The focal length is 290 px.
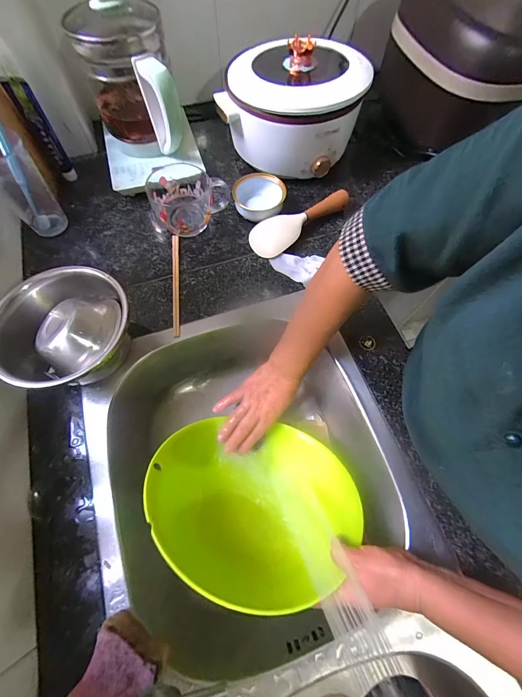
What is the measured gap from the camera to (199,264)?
525mm

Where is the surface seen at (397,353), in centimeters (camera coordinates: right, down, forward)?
(21.5, 0.9, 46.0)

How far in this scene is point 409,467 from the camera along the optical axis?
397 mm

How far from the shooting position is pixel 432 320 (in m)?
0.30

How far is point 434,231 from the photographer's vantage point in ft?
0.77

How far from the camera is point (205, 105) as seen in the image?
70.1 centimetres

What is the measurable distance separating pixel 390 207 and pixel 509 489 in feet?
0.82

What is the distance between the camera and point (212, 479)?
1.540ft

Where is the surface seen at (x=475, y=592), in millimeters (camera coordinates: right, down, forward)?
(206, 235, 281)

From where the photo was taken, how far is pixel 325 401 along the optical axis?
1.846 feet

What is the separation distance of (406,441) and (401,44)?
0.71m

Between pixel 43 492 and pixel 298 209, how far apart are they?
2.041 ft

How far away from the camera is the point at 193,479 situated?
45.6 centimetres

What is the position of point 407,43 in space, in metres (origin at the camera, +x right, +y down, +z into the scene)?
(0.263, -0.549, 0.527)

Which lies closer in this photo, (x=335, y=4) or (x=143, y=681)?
(x=143, y=681)

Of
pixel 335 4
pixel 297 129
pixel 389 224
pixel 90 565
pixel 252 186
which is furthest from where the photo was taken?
pixel 335 4

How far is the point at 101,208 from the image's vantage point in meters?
0.58

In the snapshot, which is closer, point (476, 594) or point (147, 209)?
point (476, 594)

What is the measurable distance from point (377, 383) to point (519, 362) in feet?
0.79

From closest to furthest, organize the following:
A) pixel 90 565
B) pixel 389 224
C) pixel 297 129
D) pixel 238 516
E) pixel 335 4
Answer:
pixel 389 224 → pixel 90 565 → pixel 238 516 → pixel 297 129 → pixel 335 4

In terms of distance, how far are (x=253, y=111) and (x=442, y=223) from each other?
43.7 cm

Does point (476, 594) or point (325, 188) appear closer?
point (476, 594)

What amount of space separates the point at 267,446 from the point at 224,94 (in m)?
0.63
